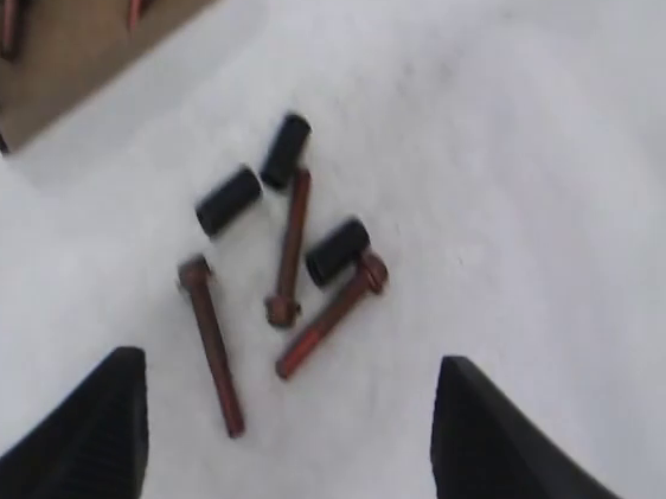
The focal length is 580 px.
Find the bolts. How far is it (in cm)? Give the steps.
Location: (211, 346)
Endpoints: (191, 259), (230, 436)
Apparent span = sqrt((230 - 191)^2 + (436 - 259)^2) = 181 px
Real span ≈ 7.5 cm
Depth = focal length * real span / apparent span = 580 * 7.5 / 181 = 24.0 cm
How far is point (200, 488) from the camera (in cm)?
24.2
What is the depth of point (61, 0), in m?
0.28
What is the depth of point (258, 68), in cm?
29.4
